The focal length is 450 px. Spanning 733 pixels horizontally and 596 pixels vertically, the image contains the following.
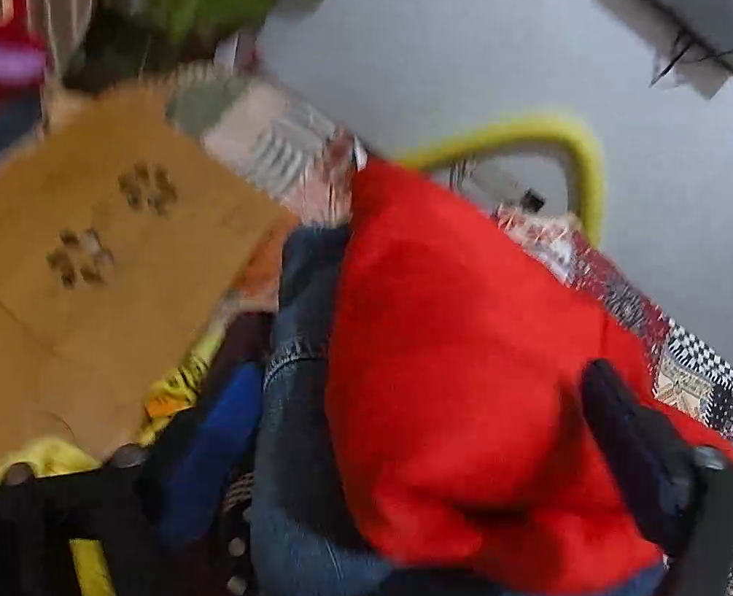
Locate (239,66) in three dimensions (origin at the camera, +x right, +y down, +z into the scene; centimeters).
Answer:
(-40.8, -69.0, 120.1)

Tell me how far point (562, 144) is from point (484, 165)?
0.803 feet

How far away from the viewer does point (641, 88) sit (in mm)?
878

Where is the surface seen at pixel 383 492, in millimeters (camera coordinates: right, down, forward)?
(2, 37, 79)

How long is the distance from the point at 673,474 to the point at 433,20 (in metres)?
1.243

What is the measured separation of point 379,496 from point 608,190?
126.9 cm

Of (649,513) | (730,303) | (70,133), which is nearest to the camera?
(649,513)

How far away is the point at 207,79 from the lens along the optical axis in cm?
72.1

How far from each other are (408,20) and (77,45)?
101.0 centimetres

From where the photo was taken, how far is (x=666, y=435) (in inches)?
2.75

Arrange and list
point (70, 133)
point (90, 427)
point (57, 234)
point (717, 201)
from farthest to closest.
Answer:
point (717, 201)
point (70, 133)
point (57, 234)
point (90, 427)

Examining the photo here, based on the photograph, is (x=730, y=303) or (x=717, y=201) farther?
(x=730, y=303)

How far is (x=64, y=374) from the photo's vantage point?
0.361 metres

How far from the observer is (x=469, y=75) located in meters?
1.086

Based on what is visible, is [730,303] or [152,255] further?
[730,303]

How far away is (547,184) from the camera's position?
3.888 ft

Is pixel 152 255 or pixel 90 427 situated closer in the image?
pixel 90 427

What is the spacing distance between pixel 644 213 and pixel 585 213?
0.596 feet

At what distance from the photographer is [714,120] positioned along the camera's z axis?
0.818 meters

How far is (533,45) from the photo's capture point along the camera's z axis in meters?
0.949

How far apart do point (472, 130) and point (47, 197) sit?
3.577ft

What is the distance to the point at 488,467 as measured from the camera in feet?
0.275

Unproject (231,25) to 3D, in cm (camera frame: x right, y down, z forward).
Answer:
(-41.9, -77.5, 108.8)
